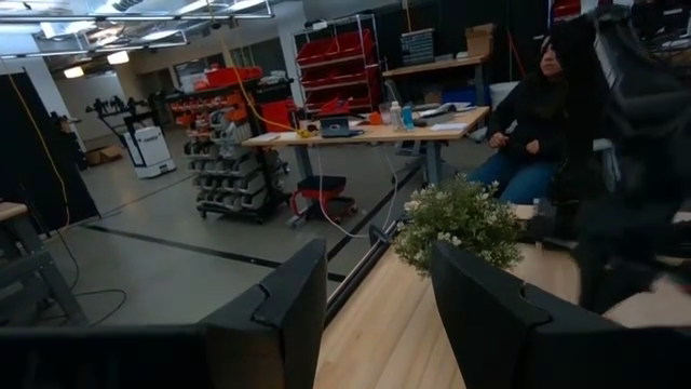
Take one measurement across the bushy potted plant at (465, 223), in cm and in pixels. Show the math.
True size ≈ 17.8 cm
Opposite edges: (400, 230), (516, 218)
Apparent size = √((516 − 400)² + (230 − 218)²) = 117 px
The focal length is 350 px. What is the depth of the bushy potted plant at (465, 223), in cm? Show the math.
Depth = focal length × true size / apparent size = 350 × 17.8 / 117 = 53.2 cm
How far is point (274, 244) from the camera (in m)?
2.998
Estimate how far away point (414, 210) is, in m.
0.570
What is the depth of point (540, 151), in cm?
180.5
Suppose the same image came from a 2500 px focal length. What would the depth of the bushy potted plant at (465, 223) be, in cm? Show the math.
Depth = focal length × true size / apparent size = 2500 × 17.8 / 117 = 380.3 cm
